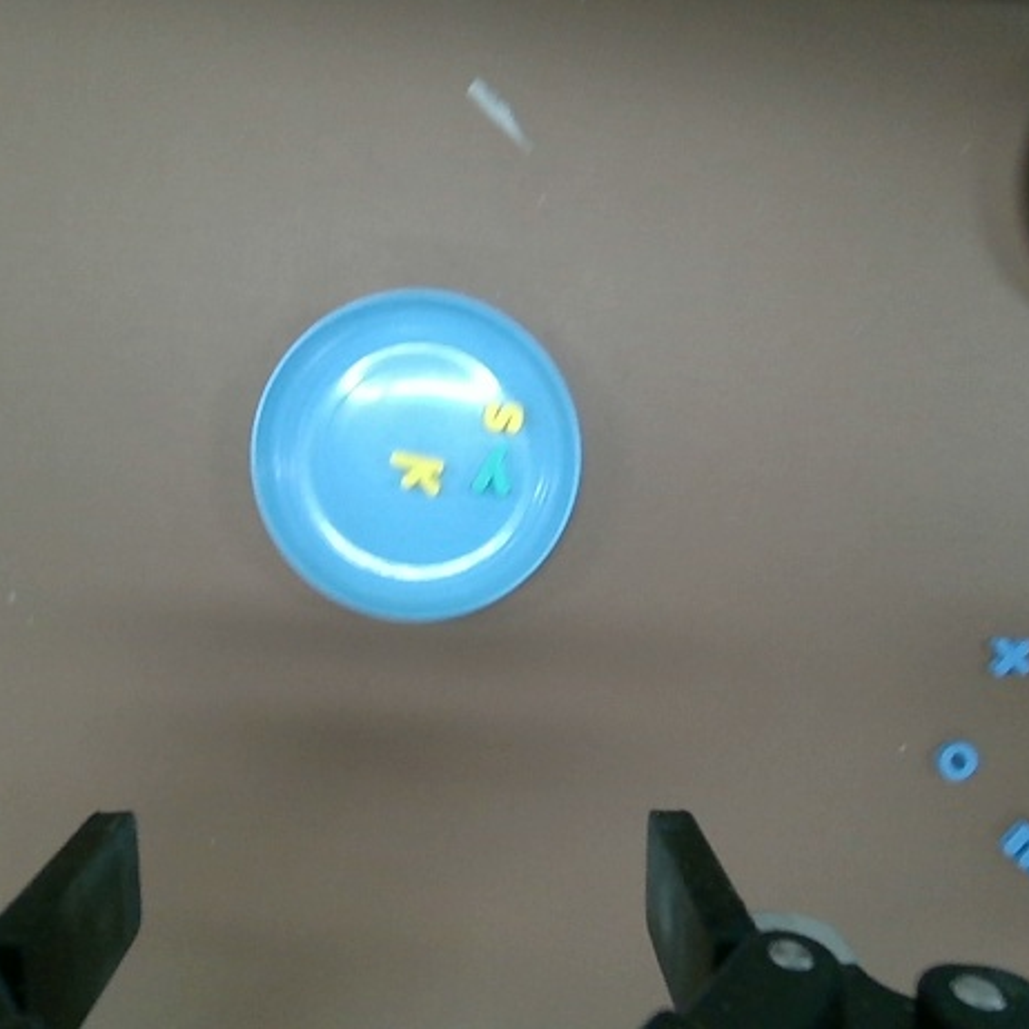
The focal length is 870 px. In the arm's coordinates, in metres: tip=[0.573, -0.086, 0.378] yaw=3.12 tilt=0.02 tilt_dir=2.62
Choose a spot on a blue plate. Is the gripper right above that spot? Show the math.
Blue plate: pixel (415, 448)
Going straight down, the gripper lands at: (424, 546)
Gap right in the image ~ -0.004 m
Gap up in the image ~ 0.060 m
Image right, in the arm's axes = (cos(yaw), sin(yaw)) = (cos(3.12), sin(3.12)) = (-1.000, 0.022)
Image up, in the arm's axes = (-sin(yaw), cos(yaw)) = (-0.022, -1.000)
Move = gap right * image right + gap up * image up = -0.004 * (-1.000, 0.022) + 0.060 * (-0.022, -1.000) = (0.003, -0.060) m
New position = tip + move = (0.573, -0.086) + (0.003, -0.060) = (0.576, -0.146) m
Length of the move = sqrt(0.003**2 + (-0.060)**2) = 0.060 m
Lined up (within 0.02 m)? 0.060 >= 0.02, so no
